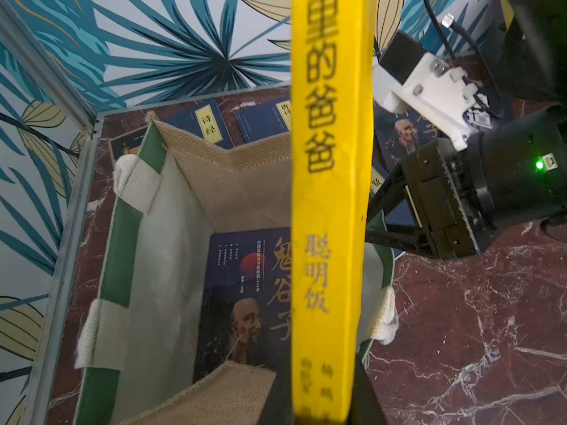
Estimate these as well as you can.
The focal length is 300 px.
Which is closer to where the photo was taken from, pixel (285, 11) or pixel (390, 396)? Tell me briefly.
Looks like pixel (390, 396).
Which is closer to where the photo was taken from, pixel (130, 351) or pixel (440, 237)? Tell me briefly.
Looks like pixel (440, 237).
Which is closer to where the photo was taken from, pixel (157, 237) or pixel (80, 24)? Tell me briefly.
Looks like pixel (157, 237).
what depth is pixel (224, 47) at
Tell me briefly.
The depth is 61.2 cm.
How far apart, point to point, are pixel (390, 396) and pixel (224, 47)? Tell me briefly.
I'd say 63.3 cm.
